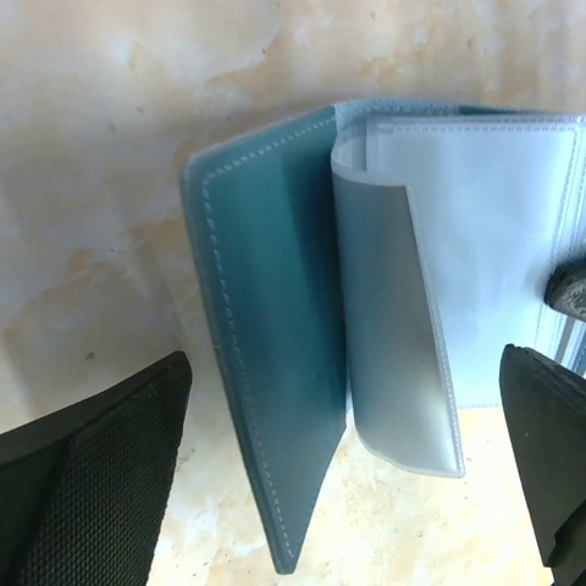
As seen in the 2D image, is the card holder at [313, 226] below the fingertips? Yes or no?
no
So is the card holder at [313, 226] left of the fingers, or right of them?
left
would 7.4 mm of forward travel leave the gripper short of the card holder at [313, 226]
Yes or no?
yes
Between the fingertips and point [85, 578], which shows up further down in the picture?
point [85, 578]
